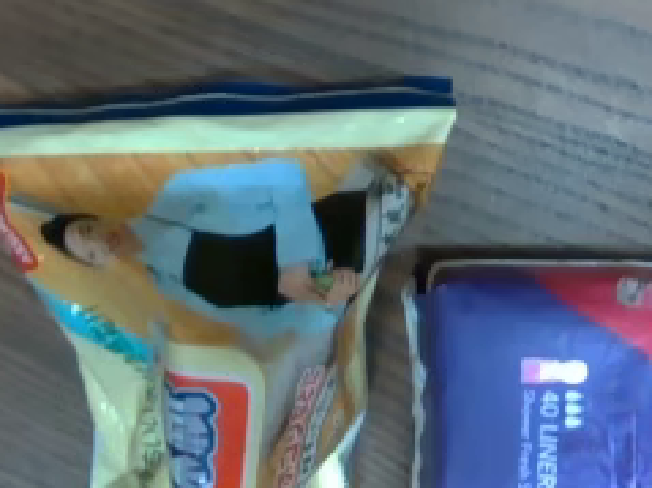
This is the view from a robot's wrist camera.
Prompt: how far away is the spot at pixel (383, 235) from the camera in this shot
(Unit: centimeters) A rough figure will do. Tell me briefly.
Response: I'd estimate 21cm.

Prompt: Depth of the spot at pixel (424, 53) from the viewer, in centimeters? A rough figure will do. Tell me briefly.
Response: The depth is 27cm.

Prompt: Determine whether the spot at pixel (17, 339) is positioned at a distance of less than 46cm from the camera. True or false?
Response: true

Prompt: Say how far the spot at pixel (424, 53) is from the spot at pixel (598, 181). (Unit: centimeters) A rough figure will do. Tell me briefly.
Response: Around 7cm, point to point.

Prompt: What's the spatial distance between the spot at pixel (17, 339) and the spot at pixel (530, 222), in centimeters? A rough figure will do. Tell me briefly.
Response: 17cm or so.

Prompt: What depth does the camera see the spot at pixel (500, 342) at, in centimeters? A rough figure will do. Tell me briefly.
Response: It's 23cm away.

